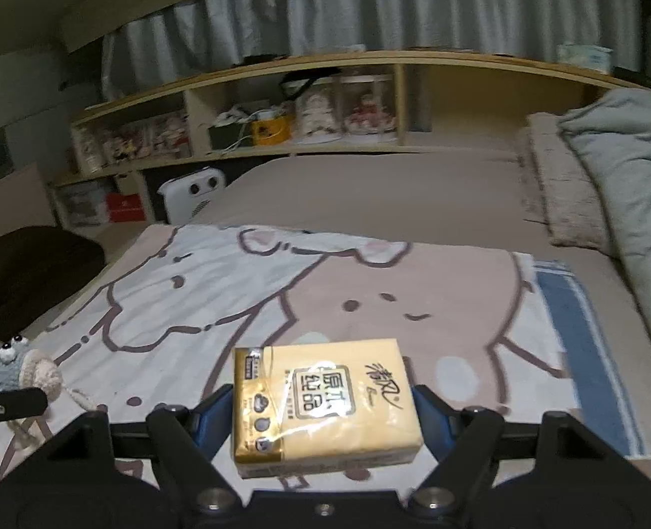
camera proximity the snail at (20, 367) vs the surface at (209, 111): The snail at (20, 367).
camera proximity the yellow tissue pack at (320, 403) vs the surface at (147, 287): The yellow tissue pack at (320, 403).
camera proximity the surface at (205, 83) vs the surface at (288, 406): The surface at (288, 406).
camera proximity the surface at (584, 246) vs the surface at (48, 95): The surface at (584, 246).
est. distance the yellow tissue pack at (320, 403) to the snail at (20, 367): 20.3 centimeters.
